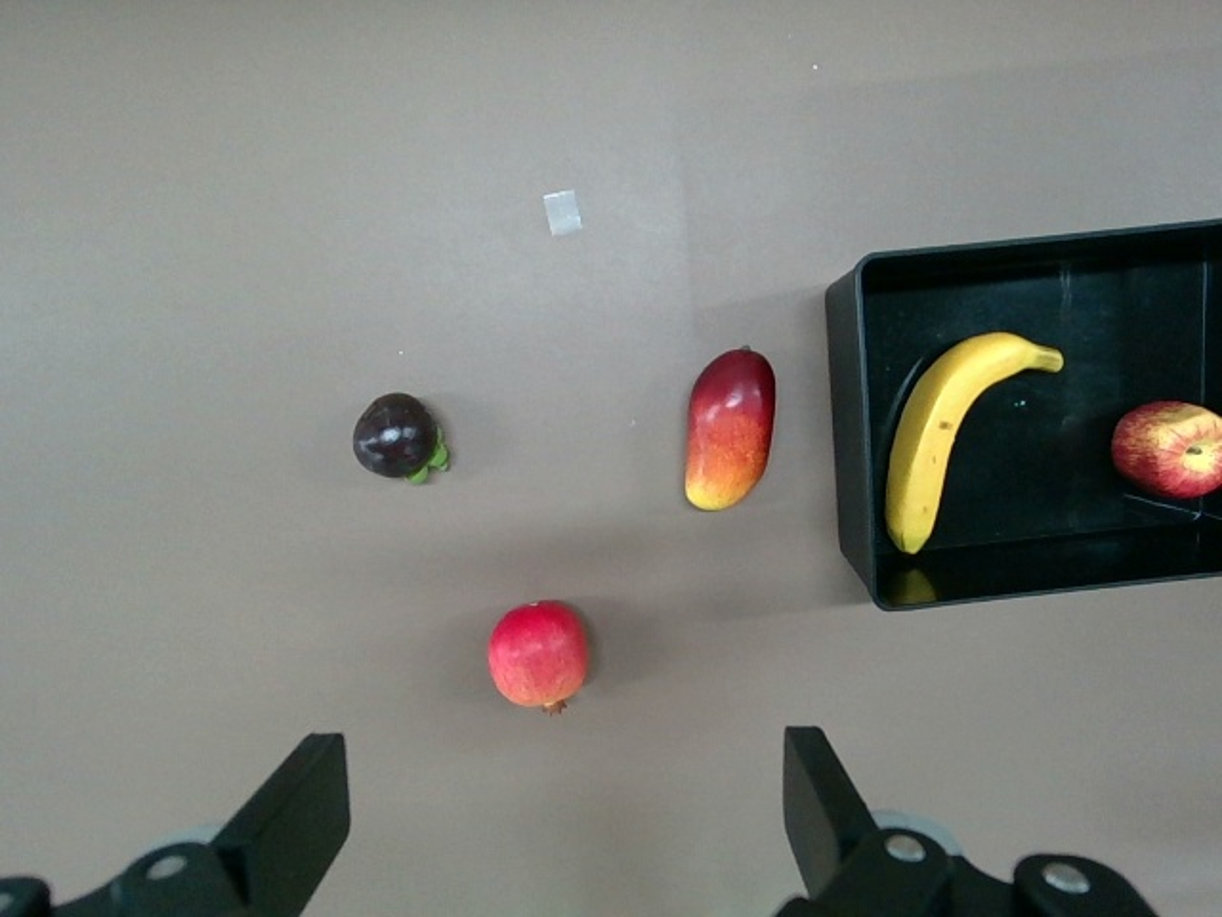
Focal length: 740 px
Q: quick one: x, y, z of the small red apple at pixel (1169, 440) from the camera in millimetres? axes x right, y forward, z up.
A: (401, 532, 19)
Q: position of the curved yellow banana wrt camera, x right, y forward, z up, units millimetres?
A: (276, 545, 80)
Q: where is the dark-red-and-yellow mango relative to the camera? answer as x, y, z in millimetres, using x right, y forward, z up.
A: (82, 528, 41)
